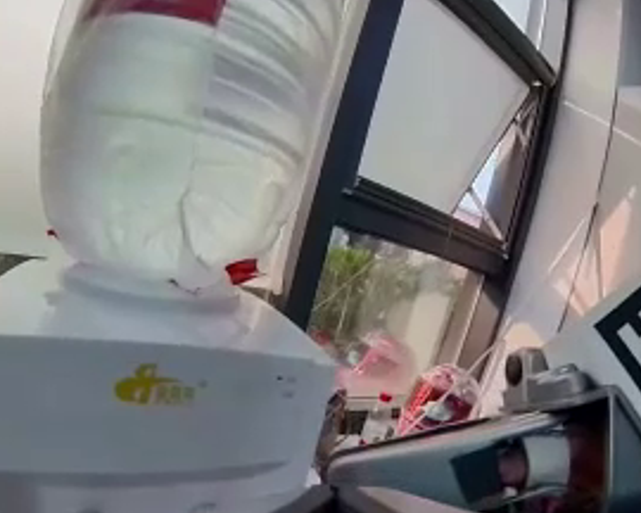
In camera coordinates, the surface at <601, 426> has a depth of 11.3 cm.
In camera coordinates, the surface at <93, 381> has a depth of 19.8 cm.
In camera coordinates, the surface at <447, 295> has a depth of 149.4 cm.
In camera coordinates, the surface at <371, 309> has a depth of 131.3 cm.
